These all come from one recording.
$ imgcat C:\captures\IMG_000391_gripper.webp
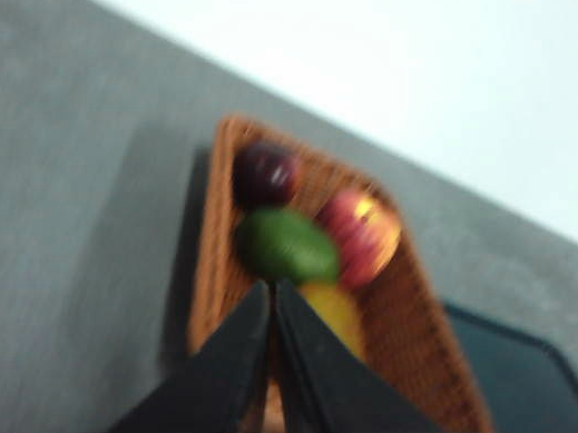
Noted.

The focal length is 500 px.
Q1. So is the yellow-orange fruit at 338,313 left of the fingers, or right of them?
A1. right

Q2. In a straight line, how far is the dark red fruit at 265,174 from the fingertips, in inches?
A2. 11.8 inches

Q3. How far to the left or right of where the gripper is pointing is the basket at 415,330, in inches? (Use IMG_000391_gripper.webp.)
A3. 4.1 inches right

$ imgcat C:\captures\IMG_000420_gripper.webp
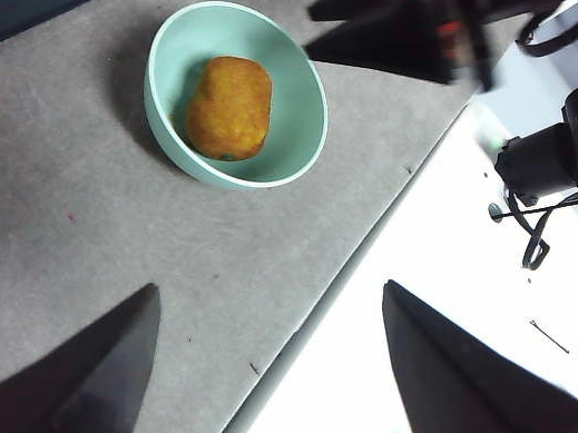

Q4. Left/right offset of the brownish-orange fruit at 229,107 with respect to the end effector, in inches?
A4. 1.1 inches left

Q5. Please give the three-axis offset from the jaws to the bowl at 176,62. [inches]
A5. 2.5 inches left, 0.9 inches up, 9.1 inches forward

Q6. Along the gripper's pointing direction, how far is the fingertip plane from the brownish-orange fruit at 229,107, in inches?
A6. 7.7 inches

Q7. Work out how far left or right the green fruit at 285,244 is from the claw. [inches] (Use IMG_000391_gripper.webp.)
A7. 0.3 inches right

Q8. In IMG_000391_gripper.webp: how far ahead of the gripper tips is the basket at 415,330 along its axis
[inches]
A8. 8.1 inches

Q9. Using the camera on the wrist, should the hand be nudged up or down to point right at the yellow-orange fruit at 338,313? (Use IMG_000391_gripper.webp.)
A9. down

